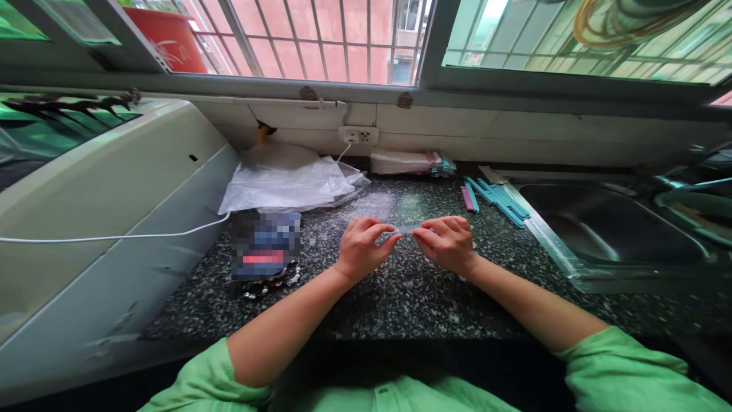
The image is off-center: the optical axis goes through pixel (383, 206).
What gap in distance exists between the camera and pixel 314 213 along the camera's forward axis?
417mm

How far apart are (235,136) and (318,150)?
22.7cm

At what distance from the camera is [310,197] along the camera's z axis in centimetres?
40.0

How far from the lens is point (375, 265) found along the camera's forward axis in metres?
0.259

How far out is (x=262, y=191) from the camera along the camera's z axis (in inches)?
15.71

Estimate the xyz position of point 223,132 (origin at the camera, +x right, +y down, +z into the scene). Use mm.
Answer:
(-446, -275, 504)

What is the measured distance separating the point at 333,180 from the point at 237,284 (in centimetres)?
31.5

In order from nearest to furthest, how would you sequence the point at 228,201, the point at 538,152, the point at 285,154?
the point at 228,201, the point at 285,154, the point at 538,152

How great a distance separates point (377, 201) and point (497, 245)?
0.960 ft

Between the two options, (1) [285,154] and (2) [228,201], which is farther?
(1) [285,154]

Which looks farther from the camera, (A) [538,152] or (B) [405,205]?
(A) [538,152]

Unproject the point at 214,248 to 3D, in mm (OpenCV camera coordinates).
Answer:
(-319, 108, 342)

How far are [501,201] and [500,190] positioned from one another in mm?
63

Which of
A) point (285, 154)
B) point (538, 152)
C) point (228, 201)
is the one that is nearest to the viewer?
point (228, 201)

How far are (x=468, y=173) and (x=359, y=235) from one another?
481 mm

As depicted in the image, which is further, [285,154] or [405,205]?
[285,154]

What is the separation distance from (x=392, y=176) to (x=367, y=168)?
90mm

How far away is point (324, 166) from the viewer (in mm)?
483

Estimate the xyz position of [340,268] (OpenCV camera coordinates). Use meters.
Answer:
(-0.059, 0.115, 0.252)

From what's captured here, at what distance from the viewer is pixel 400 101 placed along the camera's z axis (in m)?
0.456

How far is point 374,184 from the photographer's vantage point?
0.509m

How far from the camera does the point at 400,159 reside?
511mm

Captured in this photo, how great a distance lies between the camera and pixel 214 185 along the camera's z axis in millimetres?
403
